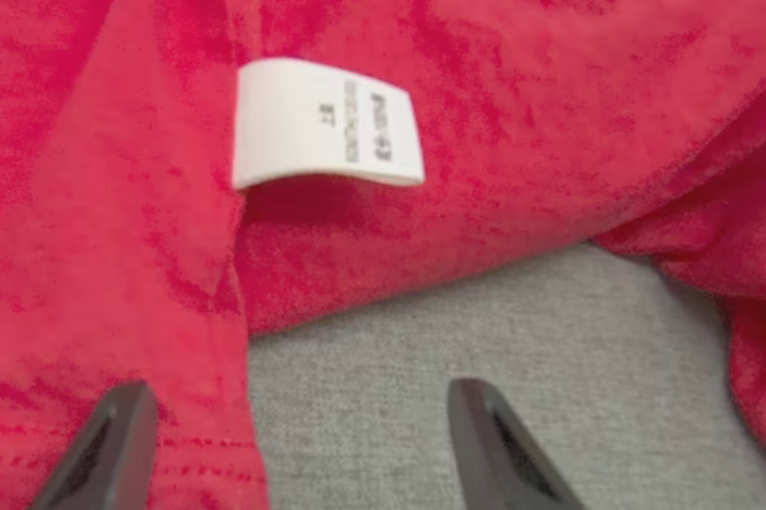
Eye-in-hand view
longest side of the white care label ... 3 centimeters
